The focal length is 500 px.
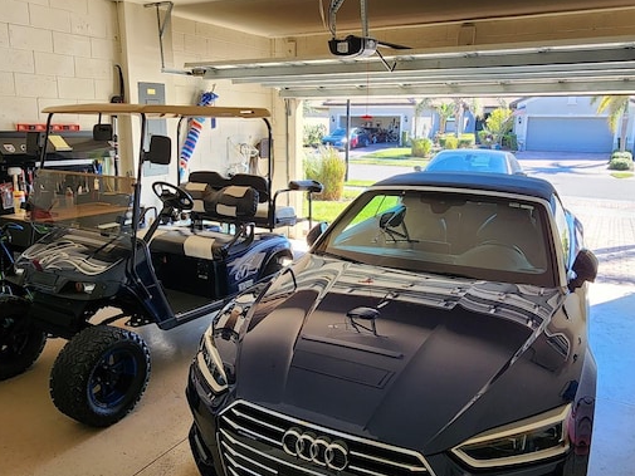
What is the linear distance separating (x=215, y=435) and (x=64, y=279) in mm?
1646

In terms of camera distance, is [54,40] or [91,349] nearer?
[91,349]

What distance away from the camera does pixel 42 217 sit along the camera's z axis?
3736 millimetres

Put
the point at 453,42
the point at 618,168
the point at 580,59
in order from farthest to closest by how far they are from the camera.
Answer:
the point at 618,168, the point at 453,42, the point at 580,59

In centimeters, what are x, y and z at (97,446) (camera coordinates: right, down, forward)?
(-128, 121, 293)

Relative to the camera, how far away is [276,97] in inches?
325

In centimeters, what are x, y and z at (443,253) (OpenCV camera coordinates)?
(77, 9, 307)

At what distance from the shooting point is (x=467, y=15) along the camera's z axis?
6.20 m

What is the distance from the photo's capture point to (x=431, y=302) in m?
2.49

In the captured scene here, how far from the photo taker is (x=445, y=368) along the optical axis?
1.99 meters

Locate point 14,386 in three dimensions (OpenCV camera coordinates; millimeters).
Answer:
(-2139, 1046, 3544)

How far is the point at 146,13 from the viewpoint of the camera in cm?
587

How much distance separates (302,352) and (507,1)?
4993 mm

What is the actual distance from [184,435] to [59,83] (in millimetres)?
4098

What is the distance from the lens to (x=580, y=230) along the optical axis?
17.1 ft

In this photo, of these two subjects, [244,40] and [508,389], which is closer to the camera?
[508,389]

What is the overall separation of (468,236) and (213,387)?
1815 mm

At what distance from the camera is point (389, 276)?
9.35ft

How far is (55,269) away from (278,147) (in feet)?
18.4

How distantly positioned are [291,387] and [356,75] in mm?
4424

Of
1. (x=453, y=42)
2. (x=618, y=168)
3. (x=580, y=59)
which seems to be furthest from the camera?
(x=618, y=168)

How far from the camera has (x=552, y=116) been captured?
2184 cm

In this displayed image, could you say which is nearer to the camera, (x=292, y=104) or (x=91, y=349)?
(x=91, y=349)
